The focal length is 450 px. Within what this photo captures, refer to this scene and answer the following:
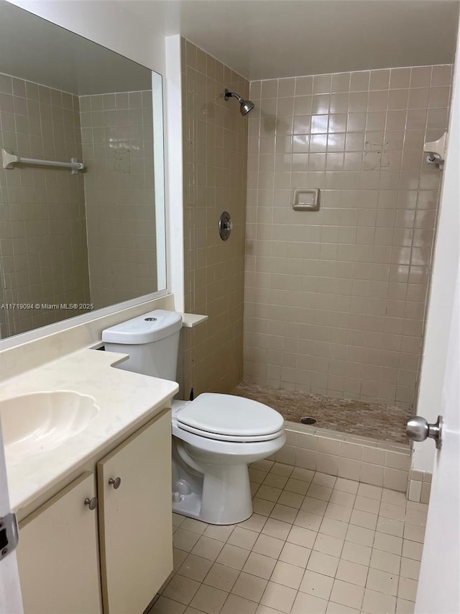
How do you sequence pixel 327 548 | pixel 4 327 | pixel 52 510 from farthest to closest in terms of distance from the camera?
pixel 327 548
pixel 4 327
pixel 52 510

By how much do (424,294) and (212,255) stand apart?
124 centimetres

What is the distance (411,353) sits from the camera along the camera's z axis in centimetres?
270

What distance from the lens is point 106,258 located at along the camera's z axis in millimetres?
2104

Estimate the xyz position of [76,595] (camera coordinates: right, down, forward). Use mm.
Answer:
(-351, 659, 1035)

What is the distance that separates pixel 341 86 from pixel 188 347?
1.70 m

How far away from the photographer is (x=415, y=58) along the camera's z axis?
7.48 feet

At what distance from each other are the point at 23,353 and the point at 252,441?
87cm

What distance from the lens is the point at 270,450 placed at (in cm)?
173

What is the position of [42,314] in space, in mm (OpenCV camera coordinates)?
(-675, 29, 1633)

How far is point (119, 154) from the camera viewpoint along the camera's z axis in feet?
6.82

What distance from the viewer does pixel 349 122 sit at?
8.52ft

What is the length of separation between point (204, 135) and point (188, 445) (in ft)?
4.94

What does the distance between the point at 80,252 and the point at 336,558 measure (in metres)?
1.64

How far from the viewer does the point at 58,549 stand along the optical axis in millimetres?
960

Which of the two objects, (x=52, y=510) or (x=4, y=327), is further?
(x=4, y=327)

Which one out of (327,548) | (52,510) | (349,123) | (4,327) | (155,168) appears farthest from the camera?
(349,123)

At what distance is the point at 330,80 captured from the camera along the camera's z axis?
2.58m

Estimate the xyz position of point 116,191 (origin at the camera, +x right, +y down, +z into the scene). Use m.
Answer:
(-0.53, -0.54, 2.11)

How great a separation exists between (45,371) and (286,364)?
185 cm

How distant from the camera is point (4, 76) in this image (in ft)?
5.05

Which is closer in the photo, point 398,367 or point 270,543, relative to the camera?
point 270,543

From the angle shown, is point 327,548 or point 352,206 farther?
point 352,206
